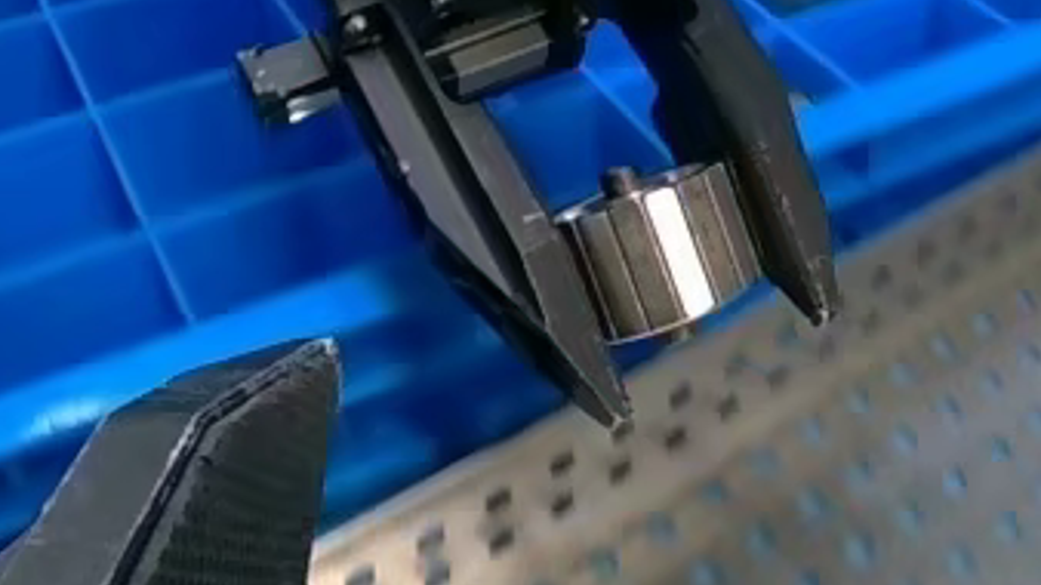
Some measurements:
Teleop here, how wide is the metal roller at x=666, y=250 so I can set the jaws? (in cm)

2.8 cm

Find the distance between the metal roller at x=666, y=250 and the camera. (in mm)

200 mm

